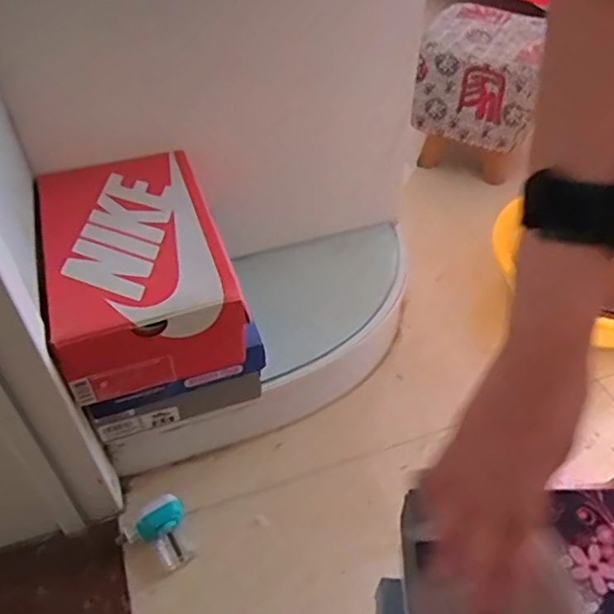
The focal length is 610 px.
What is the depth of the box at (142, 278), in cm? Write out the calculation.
Opposite edges: (110, 162), (163, 384)
Actual span ≈ 29.3 cm
Span in the image = √((163 - 110)² + (384 - 162)²) = 228 px
Depth = focal length × actual span / span in the image = 610 × 29.3 / 228 = 78.4 cm
